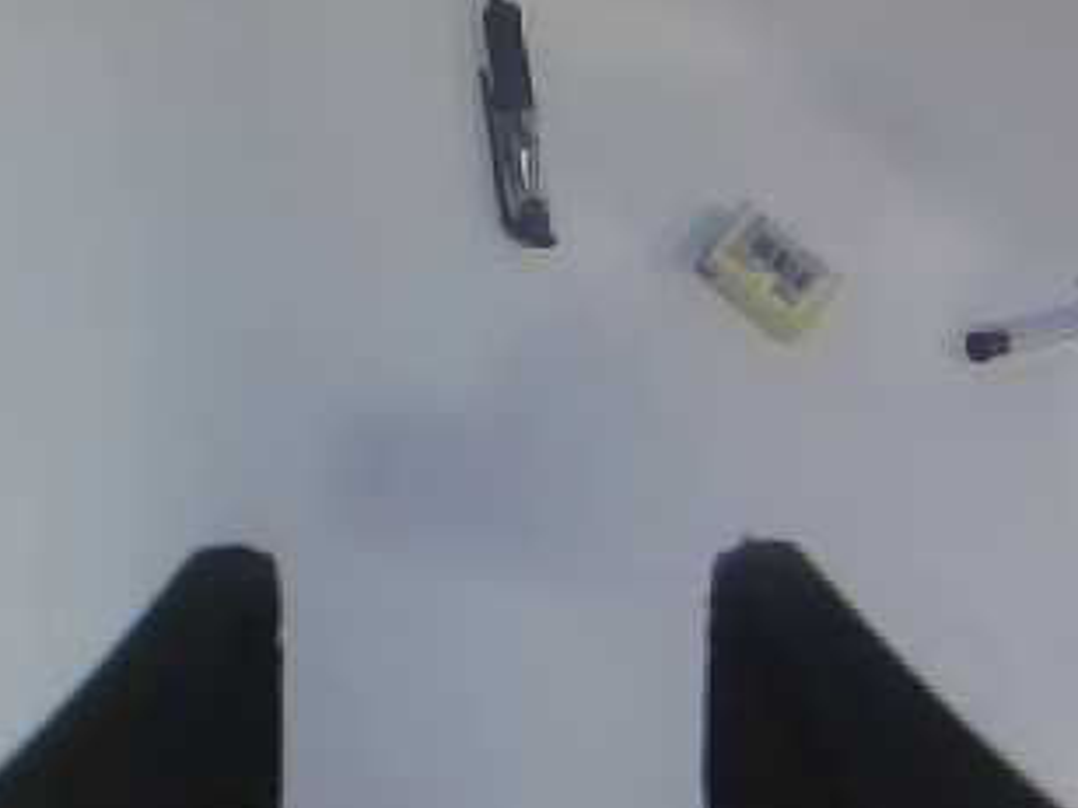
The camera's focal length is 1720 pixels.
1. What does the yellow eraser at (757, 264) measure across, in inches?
0.9 in
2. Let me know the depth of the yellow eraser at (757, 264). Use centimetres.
44.1 cm
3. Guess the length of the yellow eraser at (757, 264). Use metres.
0.033 m
